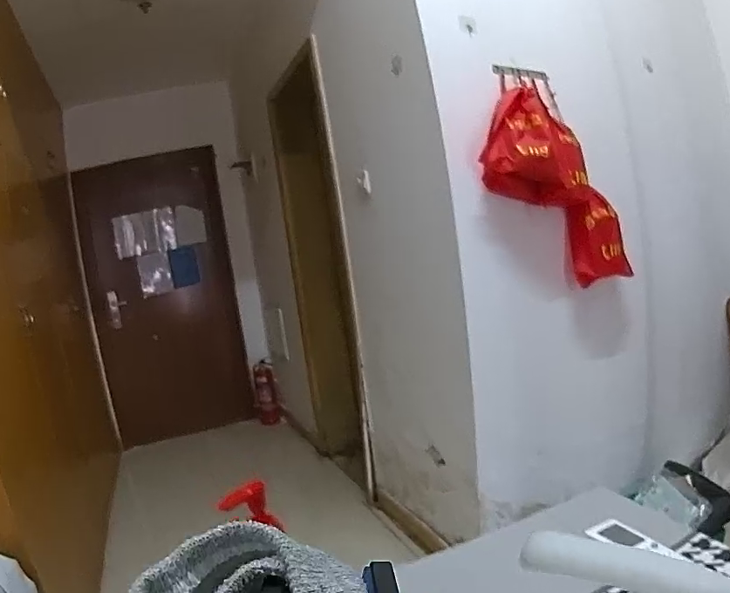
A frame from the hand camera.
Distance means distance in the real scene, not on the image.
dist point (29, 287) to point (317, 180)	5.0 feet
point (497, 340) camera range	4.8 feet
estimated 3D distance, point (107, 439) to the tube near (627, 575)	11.1 feet
